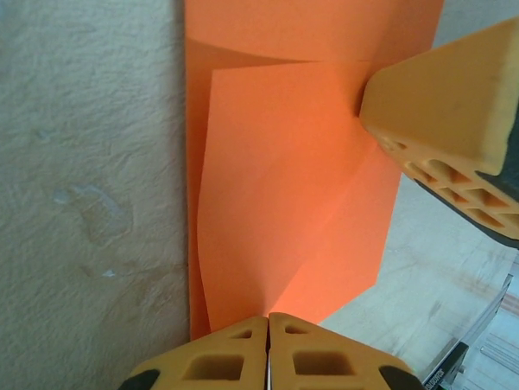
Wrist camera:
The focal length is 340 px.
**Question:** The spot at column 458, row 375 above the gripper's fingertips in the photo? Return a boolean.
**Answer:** False

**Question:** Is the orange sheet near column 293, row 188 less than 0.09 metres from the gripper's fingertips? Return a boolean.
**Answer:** True

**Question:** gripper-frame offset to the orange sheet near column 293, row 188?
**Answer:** Right by 0.007 metres, up by 0.036 metres, forward by 0.016 metres

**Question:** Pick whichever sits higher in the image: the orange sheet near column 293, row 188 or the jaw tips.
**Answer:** The orange sheet near column 293, row 188

